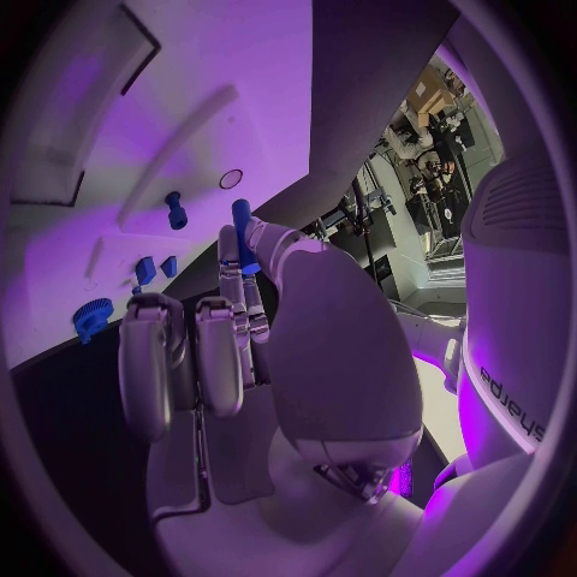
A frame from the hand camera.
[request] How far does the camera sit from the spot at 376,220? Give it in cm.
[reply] roughly 128.9 cm
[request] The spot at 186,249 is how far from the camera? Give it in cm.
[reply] roughly 18.6 cm
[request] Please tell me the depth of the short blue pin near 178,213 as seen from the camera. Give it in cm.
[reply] roughly 9.4 cm
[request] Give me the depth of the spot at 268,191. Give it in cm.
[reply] roughly 19.5 cm
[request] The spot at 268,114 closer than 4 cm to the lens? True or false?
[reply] false
